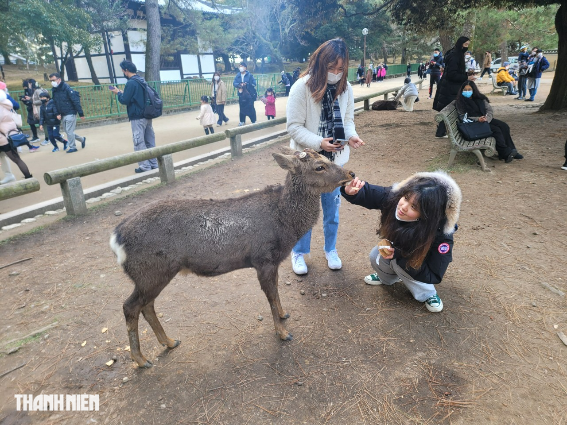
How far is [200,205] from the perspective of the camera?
293 centimetres

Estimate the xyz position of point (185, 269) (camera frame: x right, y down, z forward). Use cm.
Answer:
(-81, 47, 281)

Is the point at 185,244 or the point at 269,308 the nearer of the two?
the point at 185,244

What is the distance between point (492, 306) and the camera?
330 centimetres

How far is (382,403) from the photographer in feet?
7.94

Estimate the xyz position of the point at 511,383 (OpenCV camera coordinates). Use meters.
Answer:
(1.67, 1.25, 2.50)

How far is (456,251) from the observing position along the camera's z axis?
168 inches

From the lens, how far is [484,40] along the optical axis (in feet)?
102

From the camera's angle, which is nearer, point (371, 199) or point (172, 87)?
point (371, 199)

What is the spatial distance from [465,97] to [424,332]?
5957 millimetres

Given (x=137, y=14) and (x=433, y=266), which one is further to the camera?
(x=137, y=14)

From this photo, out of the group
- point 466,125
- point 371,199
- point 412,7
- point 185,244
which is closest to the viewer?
point 185,244

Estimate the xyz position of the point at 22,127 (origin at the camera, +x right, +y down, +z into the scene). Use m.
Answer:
(-9.56, -3.11, 12.52)

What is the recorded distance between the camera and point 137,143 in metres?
7.92

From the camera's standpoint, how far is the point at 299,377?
2.67 meters

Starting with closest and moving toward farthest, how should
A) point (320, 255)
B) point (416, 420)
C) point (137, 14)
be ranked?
point (416, 420), point (320, 255), point (137, 14)

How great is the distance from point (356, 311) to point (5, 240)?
4950 millimetres

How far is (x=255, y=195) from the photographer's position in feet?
10.6

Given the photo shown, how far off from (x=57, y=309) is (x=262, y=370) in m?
2.30

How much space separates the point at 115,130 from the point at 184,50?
16.0 meters

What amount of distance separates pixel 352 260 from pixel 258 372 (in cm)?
201

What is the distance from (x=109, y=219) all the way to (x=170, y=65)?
2467cm

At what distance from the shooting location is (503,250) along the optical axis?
4.17 meters
